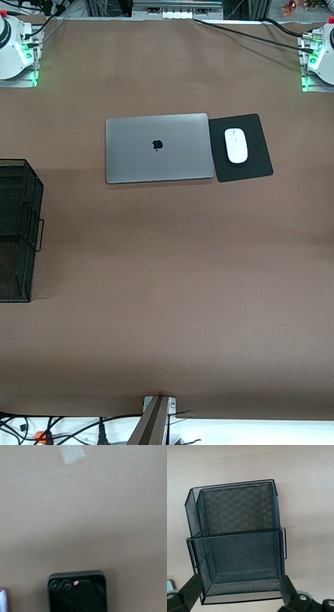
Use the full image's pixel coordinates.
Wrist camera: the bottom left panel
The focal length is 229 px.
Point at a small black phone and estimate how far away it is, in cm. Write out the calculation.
Position in the image: (78, 604)
Edge pixels: (49, 606), (107, 602)
Apparent span = sqrt((107 - 49)**2 + (606 - 602)**2) = 58 px
Real span ~ 6.8 cm
Distance from the camera = focal length * real span / apparent span = 229 * 6.8 / 58 = 26.8 cm
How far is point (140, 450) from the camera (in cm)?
25.8
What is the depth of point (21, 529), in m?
0.273
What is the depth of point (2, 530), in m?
0.272
